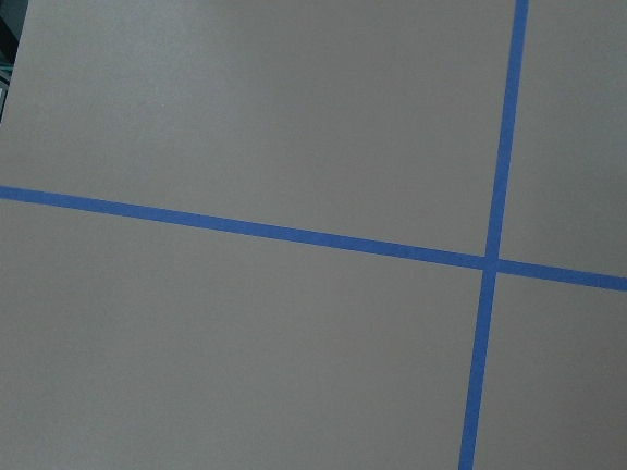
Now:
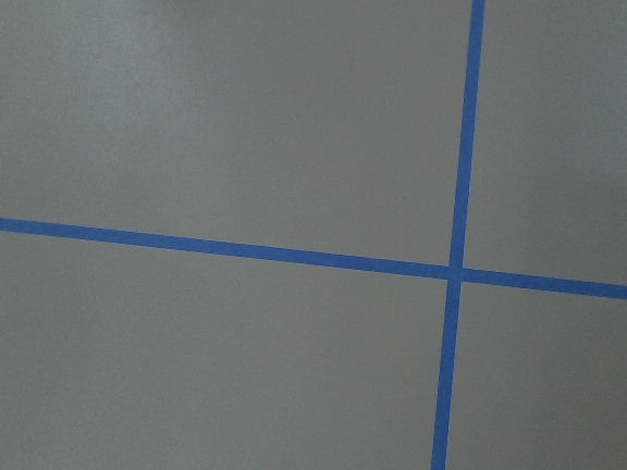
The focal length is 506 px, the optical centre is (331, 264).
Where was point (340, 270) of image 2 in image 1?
[375, 256]
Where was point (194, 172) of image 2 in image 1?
[233, 153]
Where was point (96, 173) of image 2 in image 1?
[135, 151]
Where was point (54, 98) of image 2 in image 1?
[97, 75]
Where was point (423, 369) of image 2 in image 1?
[455, 358]
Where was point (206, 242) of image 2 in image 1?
[242, 223]
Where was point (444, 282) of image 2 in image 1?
[480, 272]
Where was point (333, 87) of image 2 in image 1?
[375, 75]
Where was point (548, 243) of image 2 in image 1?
[584, 237]
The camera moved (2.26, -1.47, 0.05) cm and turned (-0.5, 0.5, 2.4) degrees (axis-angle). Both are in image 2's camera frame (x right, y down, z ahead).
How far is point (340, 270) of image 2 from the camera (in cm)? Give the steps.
Match in image 1: (375, 256)
Lens distortion: small
Corrected for the turn = (375, 256) rotated by (0.5, -0.5, -2.4) degrees = (370, 250)
Disparity in x = 370 - 340 = 30 px
Pixels from centre = 370 - 331 = 39 px
Depth = (focal length · move right - pixels from centre · move ahead) / disparity = (506 · 2.26 - 39 · 0.05) / 30 = (1143.56 - 1.95) / 30 = 1141.61 / 30 = 38.1 cm
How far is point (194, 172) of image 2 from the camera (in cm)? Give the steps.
Match in image 1: (233, 153)
Lens distortion: small
Corrected for the turn = (233, 153) rotated by (0.5, -0.5, -2.4) degrees = (224, 152)
Disparity in x = 224 - 194 = 30 px
Pixels from centre = 224 - 331 = -107 px
Depth = (focal length · move right - pixels from centre · move ahead) / disparity = (506 · 2.26 - (-107) · 0.05) / 30 = (1143.56 - (-5.35)) / 30 = 1148.91 / 30 = 38.3 cm
